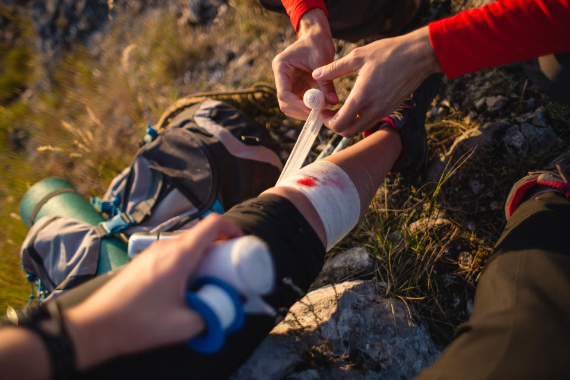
[request] Determine whether the gray backpack seen at (158, 192) or the red sleeve cuff seen at (444, 50) is closer to the camera.
[reply] red sleeve cuff
[request] Hey, how wide's the backpack buckle seen at (117, 224), in centimetres?
[reply] 2.8
